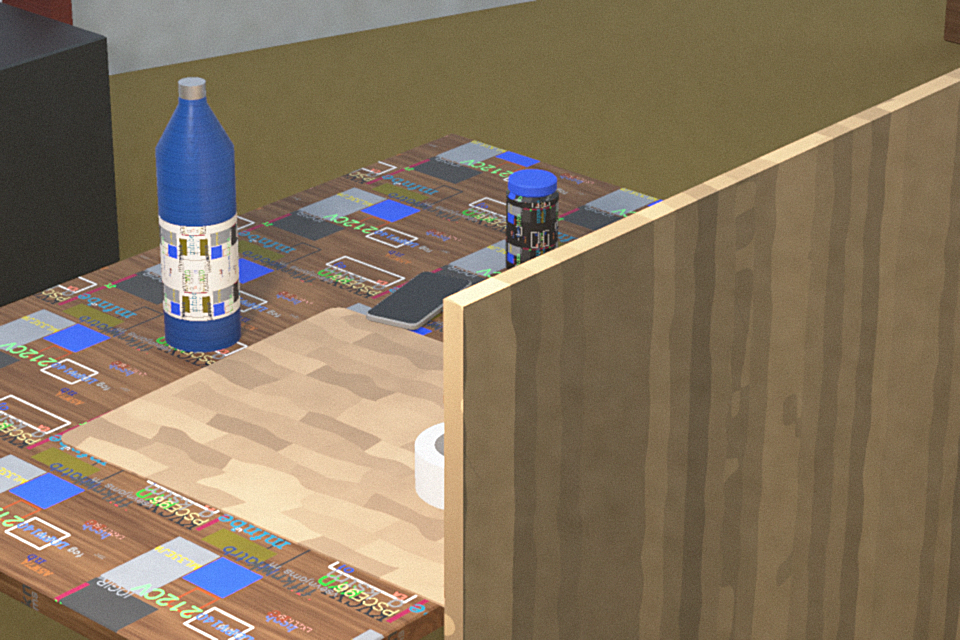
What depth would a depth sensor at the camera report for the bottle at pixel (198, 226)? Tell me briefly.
Along the camera's viewing axis, the bottle at pixel (198, 226) is 293 cm out.
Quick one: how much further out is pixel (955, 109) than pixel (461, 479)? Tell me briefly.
Relative to pixel (461, 479), pixel (955, 109) is further back by 42 cm.
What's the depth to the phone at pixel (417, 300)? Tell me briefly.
The depth of the phone at pixel (417, 300) is 310 cm.
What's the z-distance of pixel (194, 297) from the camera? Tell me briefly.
Along the camera's viewing axis, pixel (194, 297) is 297 cm out.
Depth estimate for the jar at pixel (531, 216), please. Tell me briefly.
The jar at pixel (531, 216) is at a depth of 315 cm.
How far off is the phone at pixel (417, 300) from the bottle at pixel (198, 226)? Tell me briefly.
Going straight from the bottle at pixel (198, 226) to the phone at pixel (417, 300) covers 31 cm.
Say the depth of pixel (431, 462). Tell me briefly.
Measured from the camera, pixel (431, 462) is 264 cm away.
